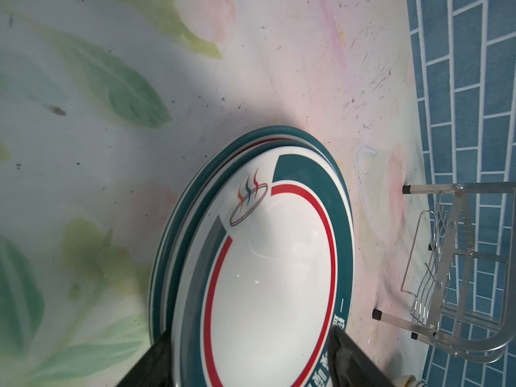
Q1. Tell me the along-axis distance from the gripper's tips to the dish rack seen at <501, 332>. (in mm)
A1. 107 millimeters

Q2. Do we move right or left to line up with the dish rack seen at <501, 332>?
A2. Right

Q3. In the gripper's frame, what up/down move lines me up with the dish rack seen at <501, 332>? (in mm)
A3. Down 156 millimeters

